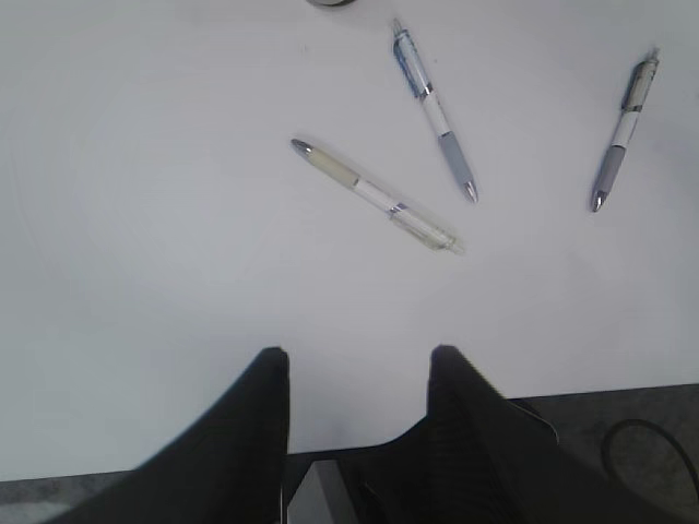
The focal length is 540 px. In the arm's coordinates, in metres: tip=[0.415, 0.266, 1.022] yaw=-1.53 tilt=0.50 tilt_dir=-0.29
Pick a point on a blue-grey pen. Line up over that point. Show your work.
Blue-grey pen: at (404, 48)
Where the gripper would land: (289, 326)
Error right in the picture ≈ 0.078 m
Error up in the picture ≈ 0.202 m
Picture right, in the arm's axes = (cos(yaw), sin(yaw)) = (cos(-1.53), sin(-1.53)) = (0.041, -0.999)
Picture up, in the arm's axes = (-sin(yaw), cos(yaw)) = (0.999, 0.041)
Move = error right · picture right + error up · picture up = 0.078 · (0.041, -0.999) + 0.202 · (0.999, 0.041) = (0.205, -0.070) m
New position = tip + move = (0.415, 0.266) + (0.205, -0.070) = (0.620, 0.196) m
Distance to move = √(0.205² + (-0.070)²) = 0.217 m
Lined up before moving (within 0.02 m)? 0.217 ≥ 0.02, so no
